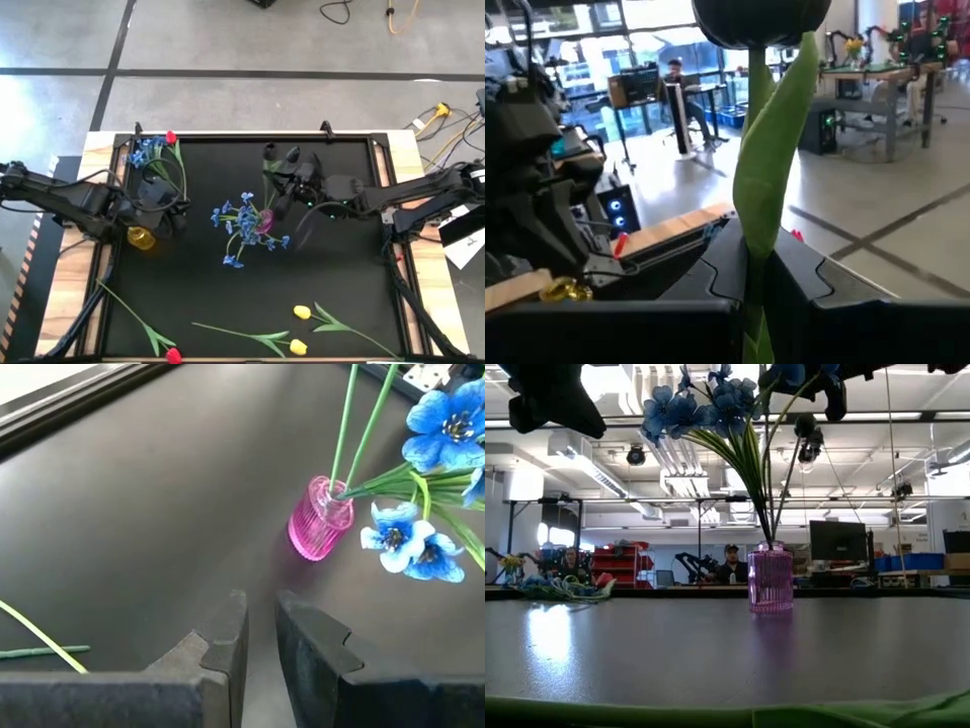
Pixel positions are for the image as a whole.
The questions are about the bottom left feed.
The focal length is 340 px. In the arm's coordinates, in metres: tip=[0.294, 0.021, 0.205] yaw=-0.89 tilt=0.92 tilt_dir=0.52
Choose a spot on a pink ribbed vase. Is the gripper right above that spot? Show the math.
Pink ribbed vase: pixel (320, 520)
Where the gripper would land: (194, 695)
Offset right in the image ≈ 0.107 m
Offset up in the image ≈ 0.153 m
Image right, in the arm's axes = (cos(yaw), sin(yaw)) = (cos(-0.89), sin(-0.89)) = (0.629, -0.777)
Image up, in the arm's axes = (-sin(yaw), cos(yaw)) = (0.777, 0.629)
Move = offset right × image right + offset up × image up = 0.107 × (0.629, -0.777) + 0.153 × (0.777, 0.629) = (0.186, 0.013) m
New position = tip + move = (0.294, 0.021) + (0.186, 0.013) = (0.480, 0.034) m
Distance to move = √(0.186² + 0.013²) = 0.186 m
Lined up (within 0.02 m)? 0.186 ≥ 0.02, so no
